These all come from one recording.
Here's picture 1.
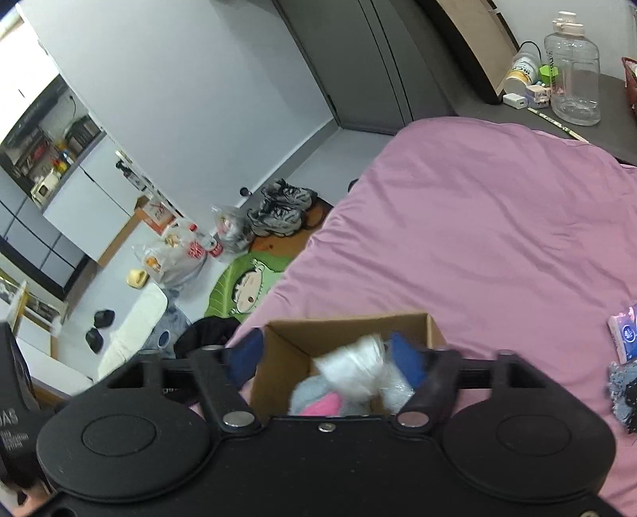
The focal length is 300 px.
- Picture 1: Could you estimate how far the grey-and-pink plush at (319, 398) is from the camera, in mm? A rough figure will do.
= 225
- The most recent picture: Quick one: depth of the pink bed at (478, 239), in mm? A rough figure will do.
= 327
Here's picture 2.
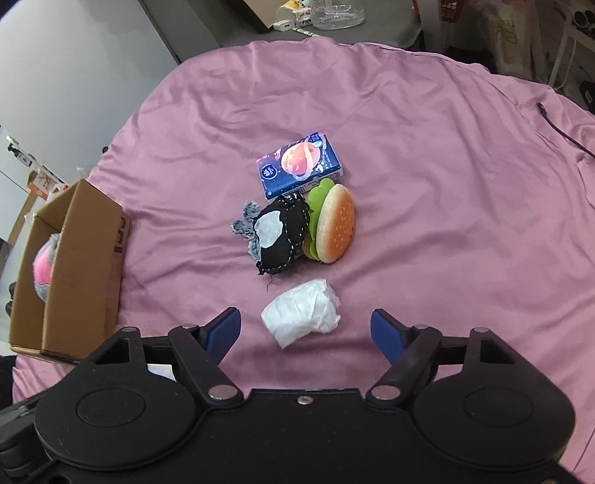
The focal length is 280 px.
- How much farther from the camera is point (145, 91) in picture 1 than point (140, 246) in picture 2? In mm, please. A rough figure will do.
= 566
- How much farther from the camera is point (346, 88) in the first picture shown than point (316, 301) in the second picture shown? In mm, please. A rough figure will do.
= 1115
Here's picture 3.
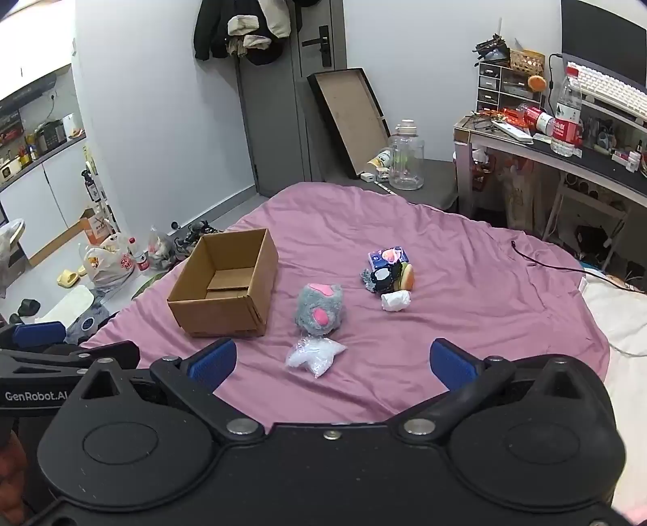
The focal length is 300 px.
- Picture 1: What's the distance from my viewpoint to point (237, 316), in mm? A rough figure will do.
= 1067
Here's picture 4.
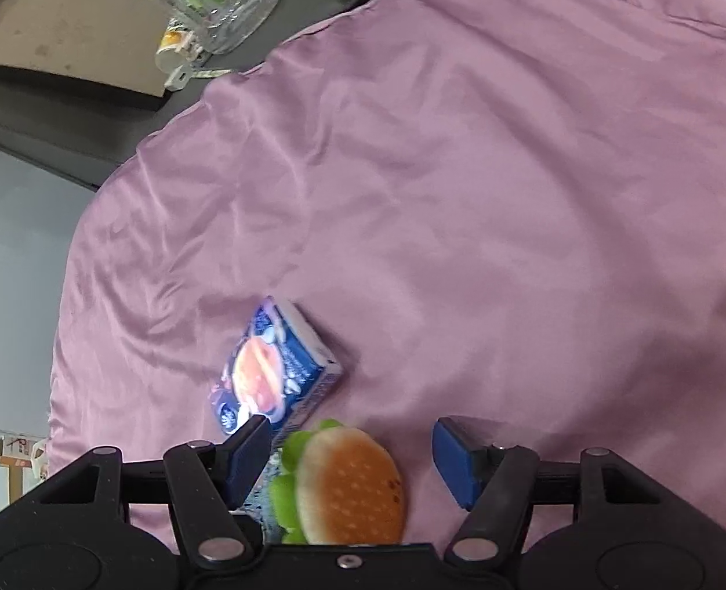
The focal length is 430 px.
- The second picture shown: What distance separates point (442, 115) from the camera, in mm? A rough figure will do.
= 241
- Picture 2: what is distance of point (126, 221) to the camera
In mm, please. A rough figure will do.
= 302
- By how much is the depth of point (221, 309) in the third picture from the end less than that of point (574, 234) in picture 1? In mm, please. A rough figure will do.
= 43
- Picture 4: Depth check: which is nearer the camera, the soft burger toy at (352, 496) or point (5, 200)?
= soft burger toy at (352, 496)
